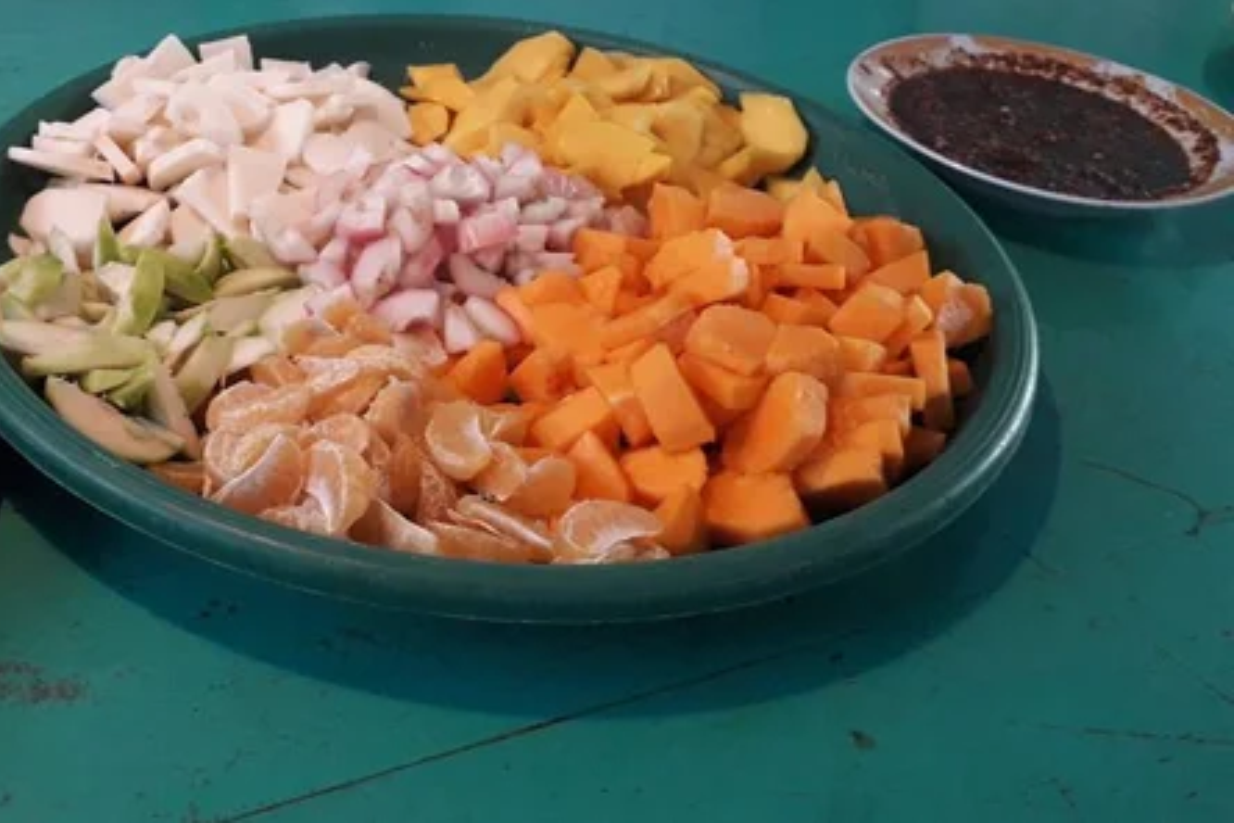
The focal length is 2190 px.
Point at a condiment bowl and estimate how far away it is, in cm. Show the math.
Pixel: (1068, 70)
Endpoints: (849, 70), (1232, 157)
Size in pixels = √((1232 - 849)² + (157 - 70)²) = 393 px
Physical size ≈ 18.0 cm
Depth = focal length · physical size / size in pixels = 2190 · 18.0 / 393 = 100.3 cm
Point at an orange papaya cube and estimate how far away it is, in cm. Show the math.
Pixel: (668, 401)
Endpoints: (643, 354), (693, 446)
Size in pixels = √((693 - 643)² + (446 - 354)²) = 105 px
Physical size ≈ 3.5 cm
Depth = focal length · physical size / size in pixels = 2190 · 3.5 / 105 = 73.0 cm
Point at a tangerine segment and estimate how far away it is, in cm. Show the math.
Pixel: (601, 529)
Endpoints: (557, 538), (660, 518)
Size in pixels = √((660 - 557)² + (538 - 518)²) = 105 px
Physical size ≈ 3.3 cm
Depth = focal length · physical size / size in pixels = 2190 · 3.3 / 105 = 68.8 cm
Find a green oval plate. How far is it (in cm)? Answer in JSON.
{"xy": [448, 576], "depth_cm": 65.7}
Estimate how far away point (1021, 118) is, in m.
0.987
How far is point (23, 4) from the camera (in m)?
1.087
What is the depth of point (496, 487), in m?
0.716
